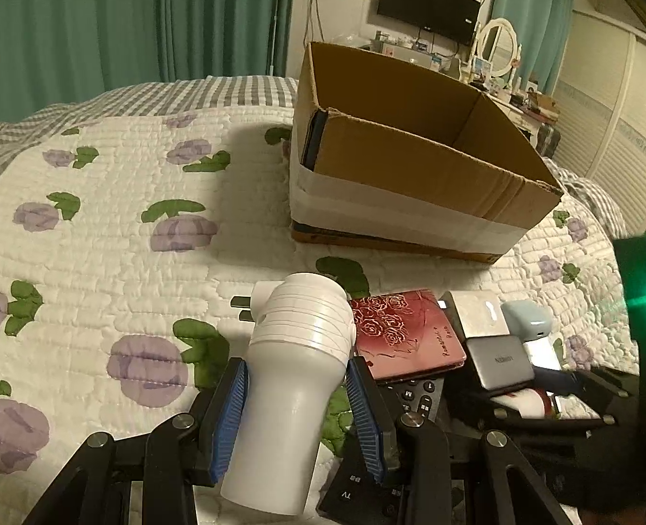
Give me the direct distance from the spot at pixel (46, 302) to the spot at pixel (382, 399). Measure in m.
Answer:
about 0.196 m
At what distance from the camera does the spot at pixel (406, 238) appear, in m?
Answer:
about 0.214 m
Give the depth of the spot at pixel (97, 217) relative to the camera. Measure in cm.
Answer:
about 18.6 cm
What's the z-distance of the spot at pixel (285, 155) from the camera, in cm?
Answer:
about 28.9 cm
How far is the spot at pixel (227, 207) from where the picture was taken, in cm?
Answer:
about 22.9 cm
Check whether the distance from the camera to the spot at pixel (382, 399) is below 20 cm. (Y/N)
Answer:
Y
